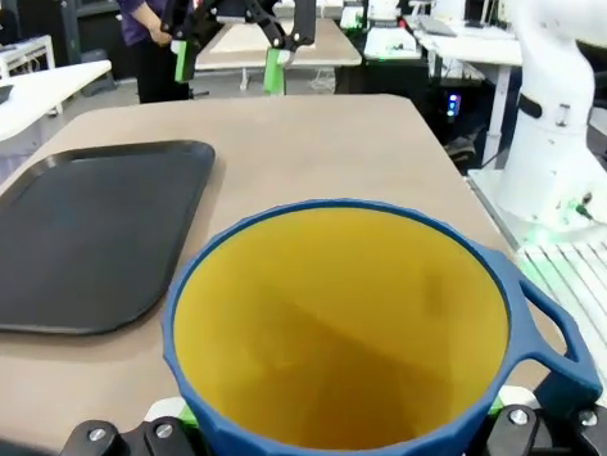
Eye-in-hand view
1. Which one is more in the foreground, the surface at (499,68) or the surface at (465,262)?
The surface at (465,262) is closest.
2. Is the surface at (485,230) farther from the camera than the surface at (399,40), or is it the other way around?
The more distant is the surface at (399,40).
3. whats closer to the camera the surface at (352,99) or the surface at (322,362)
The surface at (322,362) is closer.
